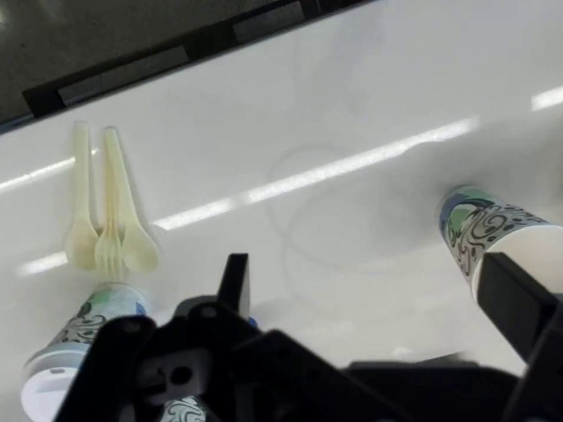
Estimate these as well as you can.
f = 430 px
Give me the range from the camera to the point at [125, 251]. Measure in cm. 42.6
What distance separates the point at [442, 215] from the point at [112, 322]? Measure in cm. 36.2
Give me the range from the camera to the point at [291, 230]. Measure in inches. 16.9
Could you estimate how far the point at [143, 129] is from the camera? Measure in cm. 38.3
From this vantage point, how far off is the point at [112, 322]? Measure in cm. 10.8
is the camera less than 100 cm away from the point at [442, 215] yes
